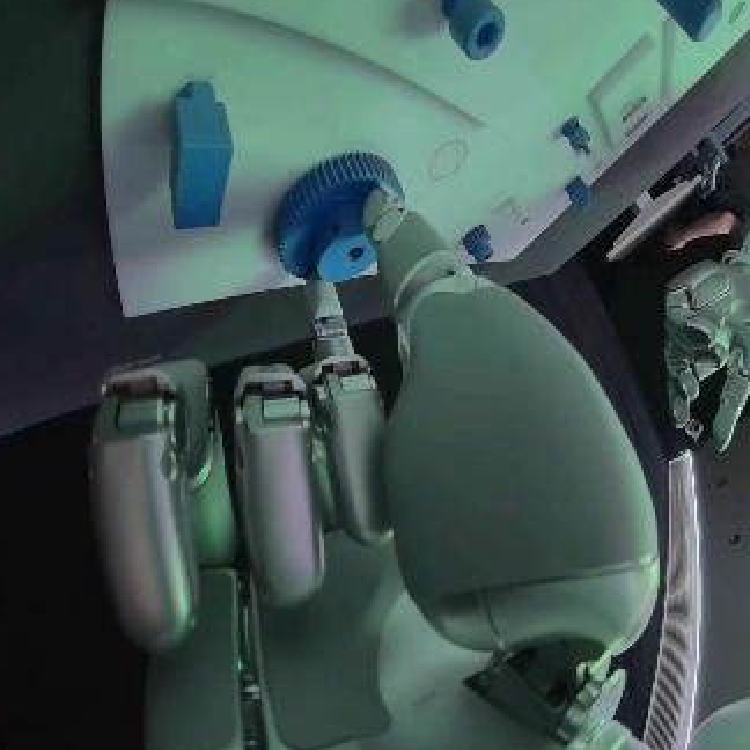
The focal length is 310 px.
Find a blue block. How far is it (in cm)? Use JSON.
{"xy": [202, 156], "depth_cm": 5.4}
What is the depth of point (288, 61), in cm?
6.9
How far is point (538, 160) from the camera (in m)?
0.197
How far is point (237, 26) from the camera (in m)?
0.054
